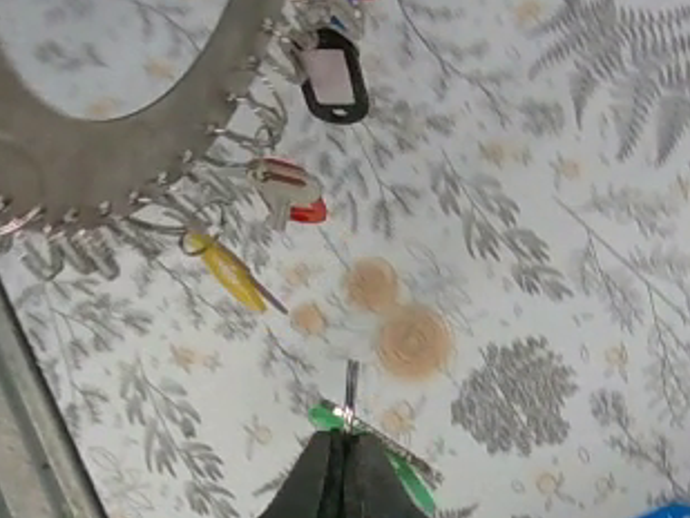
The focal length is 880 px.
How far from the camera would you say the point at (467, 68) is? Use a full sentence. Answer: From the viewpoint of this photo, the point at (467, 68) is 0.514 metres away.
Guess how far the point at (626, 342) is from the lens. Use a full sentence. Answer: The point at (626, 342) sits 0.430 metres from the camera.
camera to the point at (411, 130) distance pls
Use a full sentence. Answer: In camera coordinates, the point at (411, 130) has a depth of 0.503 metres.
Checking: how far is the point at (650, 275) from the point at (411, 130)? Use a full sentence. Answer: The point at (411, 130) lies at a distance from the point at (650, 275) of about 0.155 metres.
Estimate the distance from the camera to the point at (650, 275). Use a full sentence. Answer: In this image, the depth of the point at (650, 275) is roughly 0.443 metres.
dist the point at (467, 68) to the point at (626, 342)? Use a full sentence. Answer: The distance separating the point at (467, 68) and the point at (626, 342) is roughly 0.186 metres.
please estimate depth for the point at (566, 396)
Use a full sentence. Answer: The camera sees the point at (566, 396) at a depth of 0.424 metres.
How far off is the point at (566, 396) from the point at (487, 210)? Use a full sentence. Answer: In the real scene, the point at (487, 210) and the point at (566, 396) are separated by 0.110 metres, point to point.
